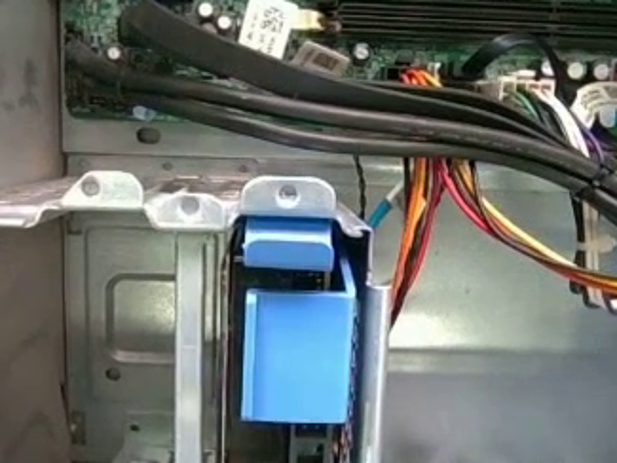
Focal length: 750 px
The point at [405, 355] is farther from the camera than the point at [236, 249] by 17 cm.
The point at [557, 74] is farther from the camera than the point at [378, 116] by 5 cm.
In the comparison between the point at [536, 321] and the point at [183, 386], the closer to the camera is the point at [183, 386].
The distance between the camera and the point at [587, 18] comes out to 27 cm.
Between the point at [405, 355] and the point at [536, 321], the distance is 6 cm.
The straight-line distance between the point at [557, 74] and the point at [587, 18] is 3 cm.
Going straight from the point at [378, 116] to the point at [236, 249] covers 8 cm.
